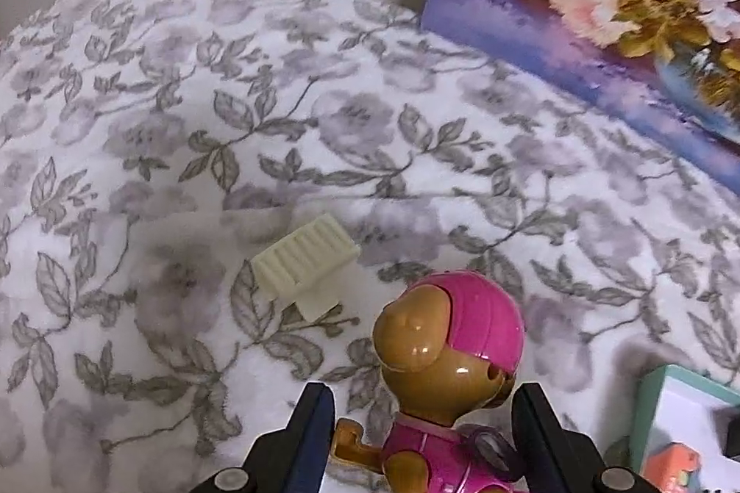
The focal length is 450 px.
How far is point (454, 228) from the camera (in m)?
0.30
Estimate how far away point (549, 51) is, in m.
0.39
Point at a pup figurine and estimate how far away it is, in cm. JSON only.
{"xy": [447, 342], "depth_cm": 9.9}
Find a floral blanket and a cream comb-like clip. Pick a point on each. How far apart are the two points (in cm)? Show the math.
Floral blanket: pixel (54, 329), depth ≈ 21.3 cm
Cream comb-like clip: pixel (296, 269), depth ≈ 21.9 cm
Offset across the image ≈ 17.0 cm
Depth offset = 21.9 - 21.3 = 0.6 cm
Straight-line distance = sqrt(offset across the image^2 + depth offset^2) = sqrt(17.0^2 + 0.6^2) = 17.0 cm
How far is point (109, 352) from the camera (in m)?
0.22
